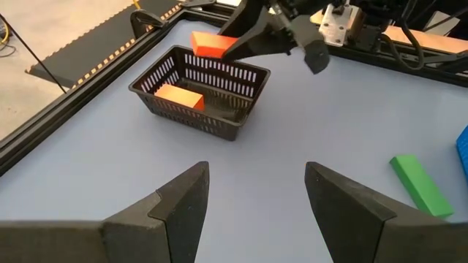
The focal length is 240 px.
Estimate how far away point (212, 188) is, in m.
0.274
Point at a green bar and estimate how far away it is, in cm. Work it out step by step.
Location: (419, 186)
Edge pixels: (409, 195), (431, 179)
Apparent span = √((431 - 409)² + (195 - 179)²) = 27 px
Actual span ≈ 3.1 cm
Depth = focal length × actual span / apparent span = 240 × 3.1 / 27 = 27.6 cm
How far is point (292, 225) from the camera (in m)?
0.251
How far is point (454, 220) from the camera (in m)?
0.258
